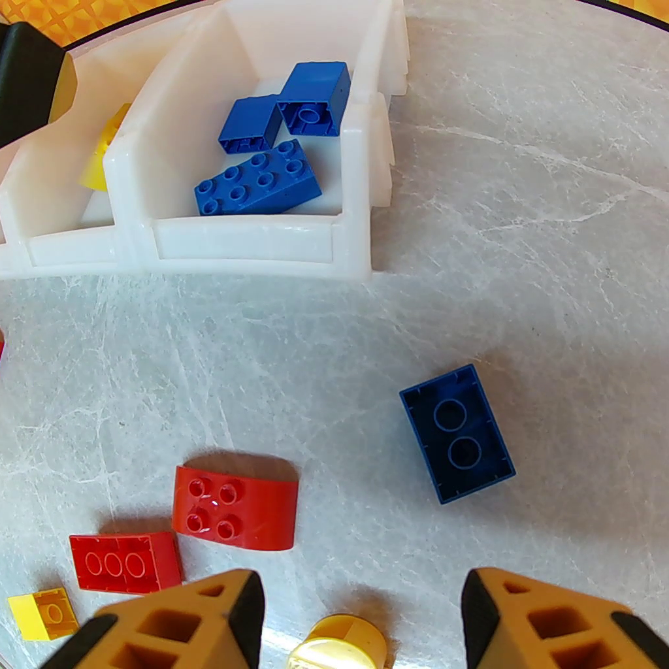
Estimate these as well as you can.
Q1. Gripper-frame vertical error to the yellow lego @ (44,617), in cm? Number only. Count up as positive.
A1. -13.3

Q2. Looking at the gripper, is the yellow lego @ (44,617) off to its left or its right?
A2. left

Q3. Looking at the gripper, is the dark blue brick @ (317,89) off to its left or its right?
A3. left

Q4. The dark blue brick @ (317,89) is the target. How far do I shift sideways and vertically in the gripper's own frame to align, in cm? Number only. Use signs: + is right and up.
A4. [-2.2, 12.3]

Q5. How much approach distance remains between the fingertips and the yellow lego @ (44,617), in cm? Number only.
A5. 2.5

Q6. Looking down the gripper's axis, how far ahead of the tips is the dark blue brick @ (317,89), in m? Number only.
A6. 0.197

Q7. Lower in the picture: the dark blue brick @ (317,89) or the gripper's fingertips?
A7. the gripper's fingertips

